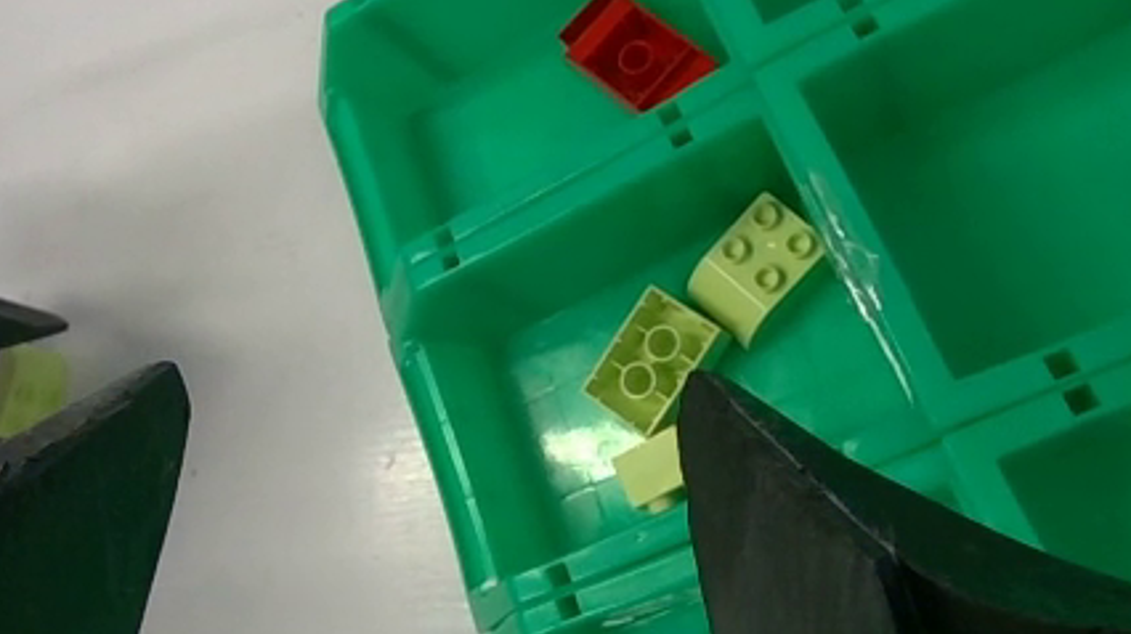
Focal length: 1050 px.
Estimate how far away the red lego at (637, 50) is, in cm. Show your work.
Real size ≈ 3.2 cm
Edges: (608, 90), (661, 20)
Apparent size = √((661 − 608)² + (90 − 20)²) = 88 px
Distance from the camera = focal length × real size / apparent size = 1050 × 3.2 / 88 = 38.2 cm
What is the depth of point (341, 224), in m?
0.486
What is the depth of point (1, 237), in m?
0.602
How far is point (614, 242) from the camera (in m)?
0.372
